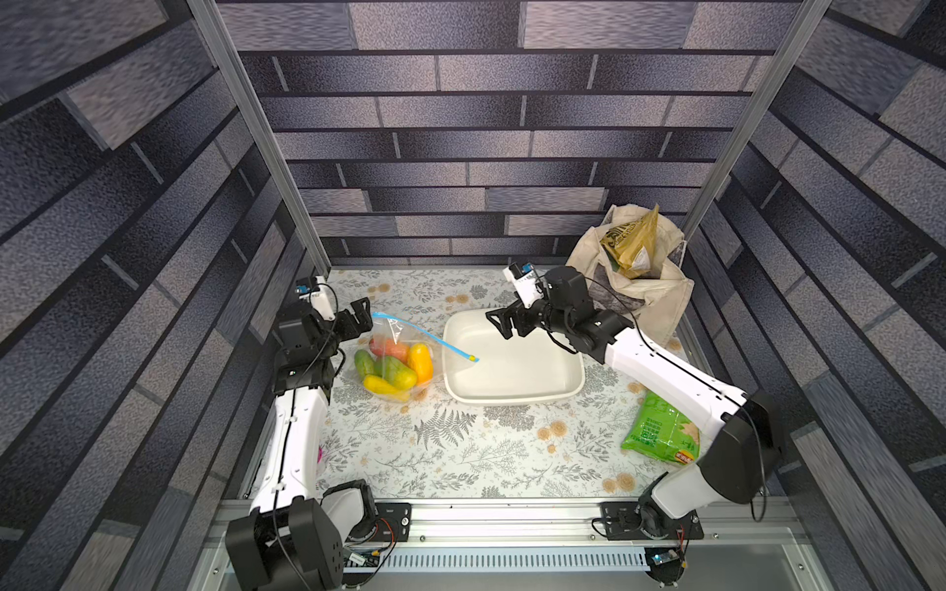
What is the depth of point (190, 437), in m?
0.691
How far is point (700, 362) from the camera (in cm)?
106.1
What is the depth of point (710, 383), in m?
0.477
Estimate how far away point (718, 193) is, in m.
1.009
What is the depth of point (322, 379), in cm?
56.2
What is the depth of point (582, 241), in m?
0.944
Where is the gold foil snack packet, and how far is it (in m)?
(627, 245), 0.948 m
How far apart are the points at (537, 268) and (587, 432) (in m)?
0.574
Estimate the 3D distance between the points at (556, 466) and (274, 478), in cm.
60.6
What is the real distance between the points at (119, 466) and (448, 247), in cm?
91.3
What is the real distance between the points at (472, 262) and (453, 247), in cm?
9.2
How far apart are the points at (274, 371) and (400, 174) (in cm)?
65.1
